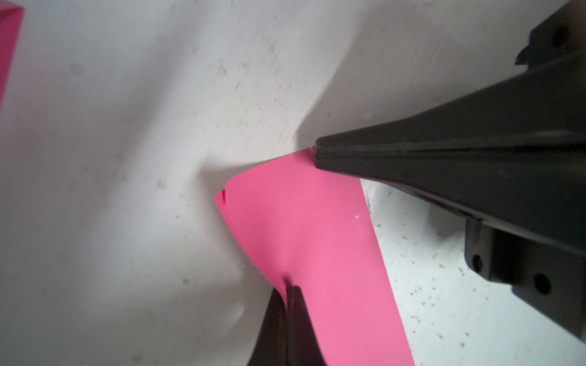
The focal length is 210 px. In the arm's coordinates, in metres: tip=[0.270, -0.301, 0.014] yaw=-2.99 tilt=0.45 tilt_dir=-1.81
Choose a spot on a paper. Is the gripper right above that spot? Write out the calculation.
Paper: pixel (294, 210)
Where the gripper would land: (288, 291)
Gap right in the image ≈ 0.003 m
Gap up in the image ≈ 0.037 m
Image right, in the arm's axes = (cos(yaw), sin(yaw)) = (cos(-2.99), sin(-2.99)) = (-0.989, -0.151)
Image up, in the arm's axes = (-sin(yaw), cos(yaw)) = (0.151, -0.989)
Move = gap right · image right + gap up · image up = 0.003 · (-0.989, -0.151) + 0.037 · (0.151, -0.989) = (0.003, -0.037) m
Goal = tip + move = (0.270, -0.301) + (0.003, -0.037) = (0.273, -0.338) m
Distance to move = √(0.003² + (-0.037)²) = 0.037 m
Lined up (within 0.02 m)? 0.037 ≥ 0.02, so no
